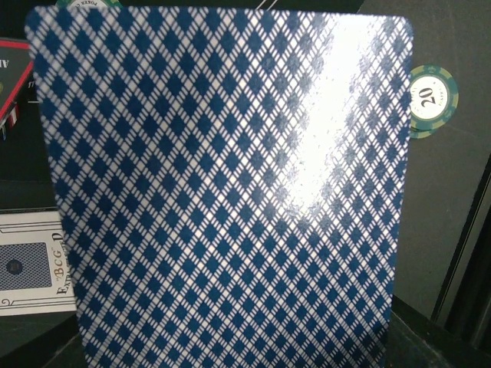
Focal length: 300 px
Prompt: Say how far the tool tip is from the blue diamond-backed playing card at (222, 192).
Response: 2.1 inches.

